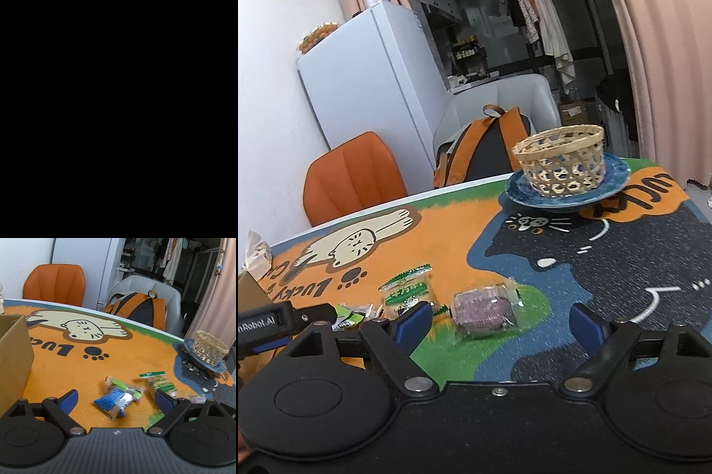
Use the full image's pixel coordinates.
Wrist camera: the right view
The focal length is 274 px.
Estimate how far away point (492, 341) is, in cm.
19.8
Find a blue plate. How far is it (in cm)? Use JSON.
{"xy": [615, 173], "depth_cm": 29.7}
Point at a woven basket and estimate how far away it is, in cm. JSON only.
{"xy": [563, 161], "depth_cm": 26.7}
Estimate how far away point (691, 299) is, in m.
0.167
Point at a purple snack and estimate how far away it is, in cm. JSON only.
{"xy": [486, 306], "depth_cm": 20.2}
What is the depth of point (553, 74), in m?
2.597
